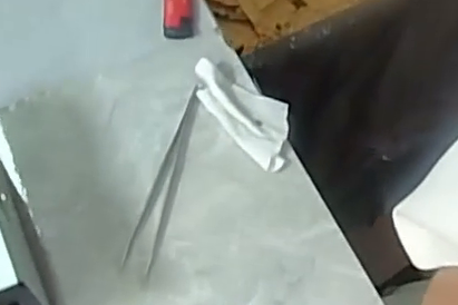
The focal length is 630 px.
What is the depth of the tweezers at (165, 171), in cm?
38.2
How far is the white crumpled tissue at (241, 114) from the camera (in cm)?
39.4
